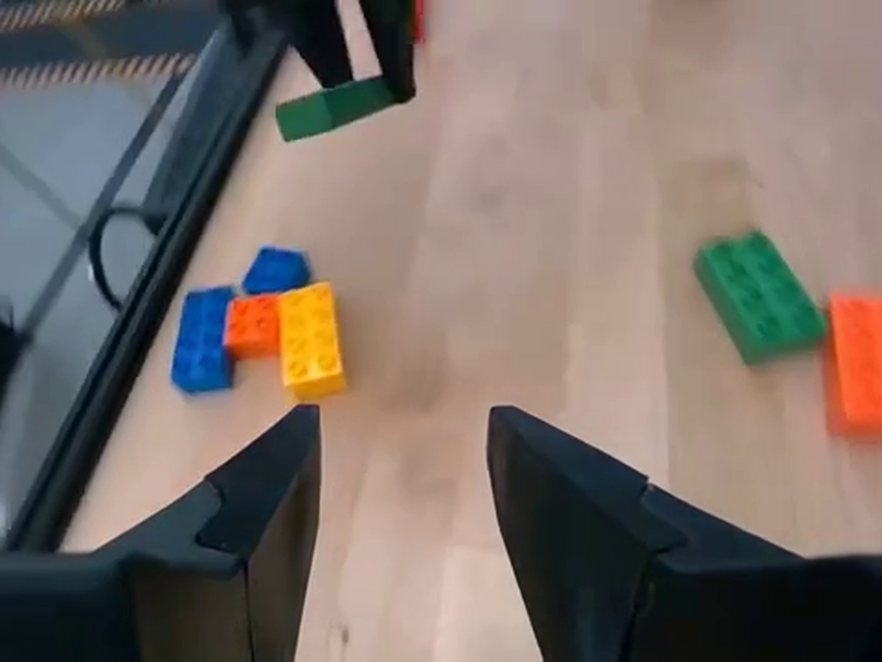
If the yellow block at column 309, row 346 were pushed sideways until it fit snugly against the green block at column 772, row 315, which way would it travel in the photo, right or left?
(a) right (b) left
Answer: a
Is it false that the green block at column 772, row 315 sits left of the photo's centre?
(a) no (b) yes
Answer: b
